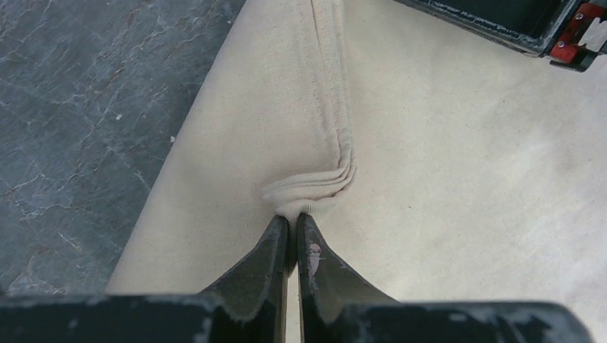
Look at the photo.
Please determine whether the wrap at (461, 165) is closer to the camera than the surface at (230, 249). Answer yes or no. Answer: No
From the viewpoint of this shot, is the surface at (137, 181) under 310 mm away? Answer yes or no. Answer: Yes
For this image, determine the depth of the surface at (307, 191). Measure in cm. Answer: Roughly 16.0 cm.
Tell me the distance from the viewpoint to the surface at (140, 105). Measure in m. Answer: 0.182 m from the camera.
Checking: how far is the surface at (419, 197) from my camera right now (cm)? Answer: Roughly 20.6 cm from the viewpoint.
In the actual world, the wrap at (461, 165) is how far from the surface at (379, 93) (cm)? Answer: Roughly 5.8 cm in a straight line.
